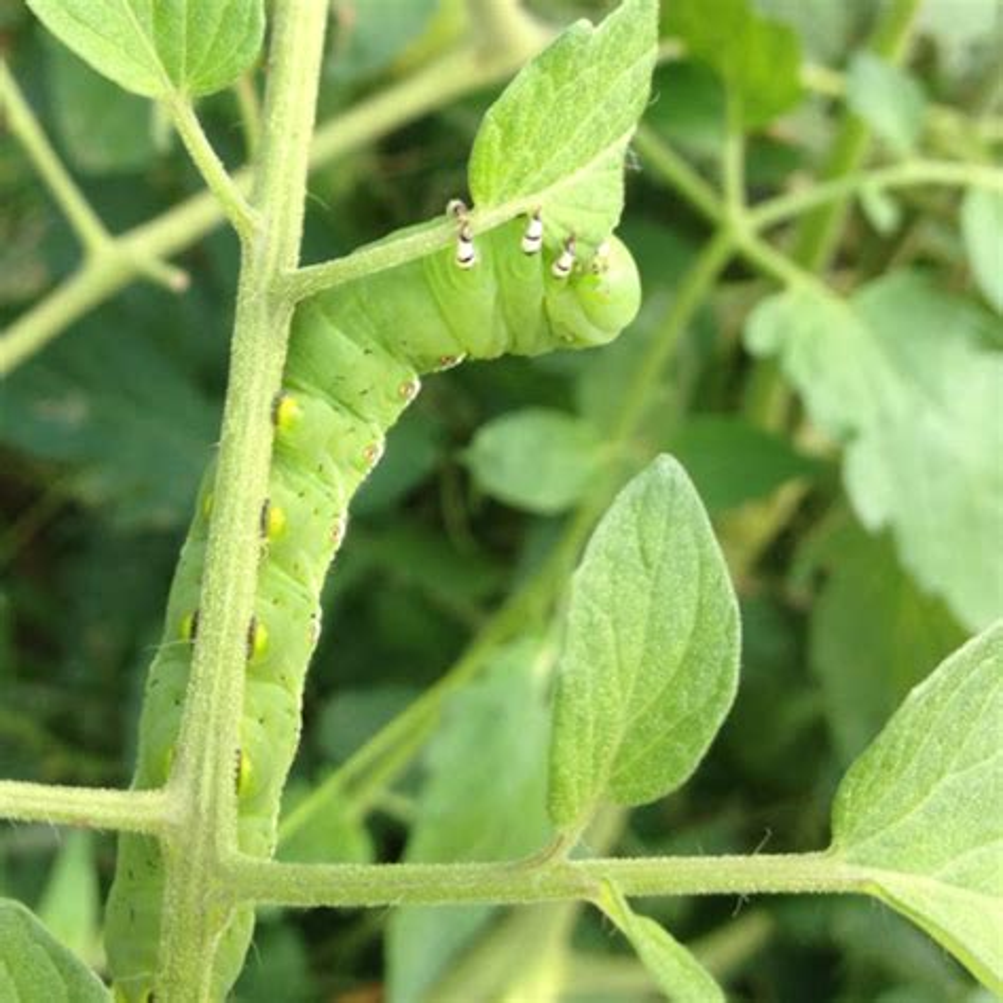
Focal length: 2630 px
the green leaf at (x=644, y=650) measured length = 0.027 m
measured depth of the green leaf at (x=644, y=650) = 0.191 m
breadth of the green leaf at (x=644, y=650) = 0.013 m
